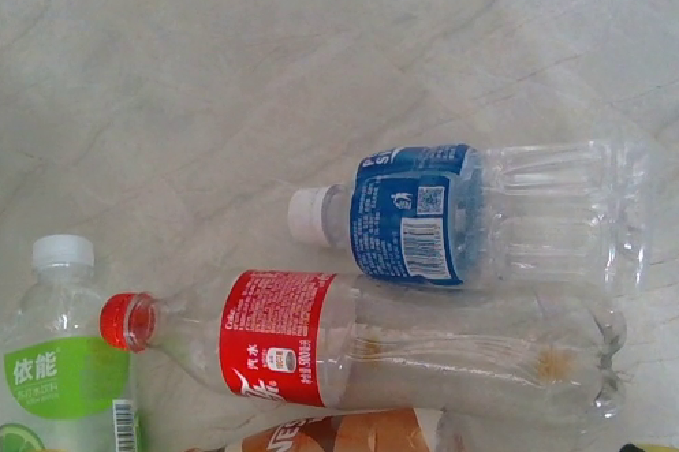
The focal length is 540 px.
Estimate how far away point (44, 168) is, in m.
0.374
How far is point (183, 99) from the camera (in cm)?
35.2
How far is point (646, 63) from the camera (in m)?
0.271
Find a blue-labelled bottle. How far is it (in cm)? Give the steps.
Location: (452, 213)
Opposite edges: (469, 146), (469, 286)
Size in the image = 286 - 146 = 140 px
Real size: about 6.1 cm
Depth = focal length * real size / size in the image = 540 * 6.1 / 140 = 23.5 cm
